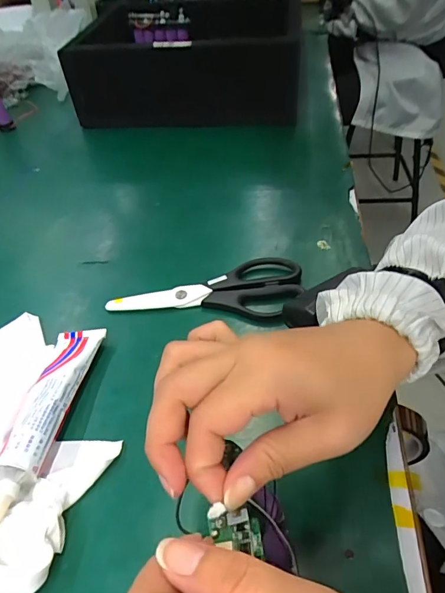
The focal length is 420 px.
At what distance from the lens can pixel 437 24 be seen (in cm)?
116.1

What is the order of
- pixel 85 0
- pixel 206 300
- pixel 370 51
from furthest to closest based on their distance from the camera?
1. pixel 370 51
2. pixel 85 0
3. pixel 206 300

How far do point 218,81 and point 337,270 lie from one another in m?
0.415

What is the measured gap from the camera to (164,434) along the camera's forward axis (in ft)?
0.599

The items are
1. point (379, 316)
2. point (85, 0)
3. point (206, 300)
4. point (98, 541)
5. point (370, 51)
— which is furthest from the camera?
point (370, 51)

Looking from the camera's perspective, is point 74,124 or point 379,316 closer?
point 379,316

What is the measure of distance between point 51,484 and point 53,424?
0.041 meters

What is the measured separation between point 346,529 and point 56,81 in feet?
2.643

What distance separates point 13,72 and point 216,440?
0.822 meters

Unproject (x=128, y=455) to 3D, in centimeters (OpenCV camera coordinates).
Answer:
(-6.9, 11.7, 30.6)

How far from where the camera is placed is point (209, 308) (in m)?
0.396

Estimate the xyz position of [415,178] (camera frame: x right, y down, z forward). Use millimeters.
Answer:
(684, -416, 1472)

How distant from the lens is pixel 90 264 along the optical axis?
0.464 metres

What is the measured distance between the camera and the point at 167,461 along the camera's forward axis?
18.0 centimetres

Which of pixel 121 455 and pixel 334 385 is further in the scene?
pixel 121 455

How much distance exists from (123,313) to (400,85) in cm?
121.0

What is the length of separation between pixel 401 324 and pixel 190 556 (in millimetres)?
150

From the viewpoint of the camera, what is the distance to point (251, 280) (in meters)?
0.407

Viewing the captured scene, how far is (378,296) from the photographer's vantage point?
0.232 m

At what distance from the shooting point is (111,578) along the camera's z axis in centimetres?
25.3

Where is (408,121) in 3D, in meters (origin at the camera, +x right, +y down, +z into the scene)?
(0.563, -0.531, 1.263)

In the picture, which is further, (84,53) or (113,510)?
(84,53)

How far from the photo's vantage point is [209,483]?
0.180 metres
